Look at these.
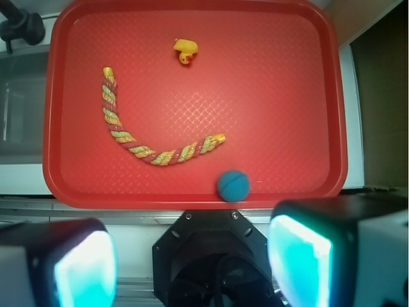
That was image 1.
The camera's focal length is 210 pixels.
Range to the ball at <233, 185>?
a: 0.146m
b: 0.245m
b: 0.245m

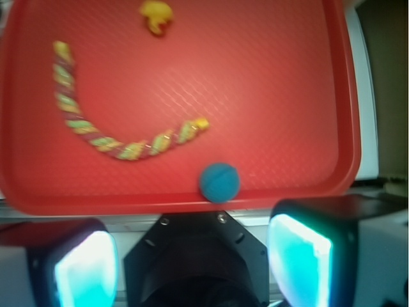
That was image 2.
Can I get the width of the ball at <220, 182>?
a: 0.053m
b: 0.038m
b: 0.038m

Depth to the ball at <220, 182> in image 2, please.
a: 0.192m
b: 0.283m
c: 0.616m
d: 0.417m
a: 0.192m

